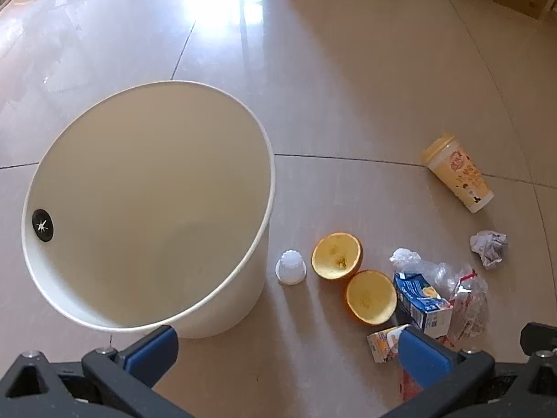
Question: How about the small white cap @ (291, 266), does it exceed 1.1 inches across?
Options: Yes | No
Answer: Yes

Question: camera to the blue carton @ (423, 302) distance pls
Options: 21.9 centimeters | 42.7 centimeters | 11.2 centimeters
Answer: 42.7 centimeters

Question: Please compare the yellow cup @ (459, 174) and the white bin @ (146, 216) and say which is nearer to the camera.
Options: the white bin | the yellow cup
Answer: the white bin

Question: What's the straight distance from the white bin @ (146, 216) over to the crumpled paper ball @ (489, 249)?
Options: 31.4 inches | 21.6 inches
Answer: 21.6 inches

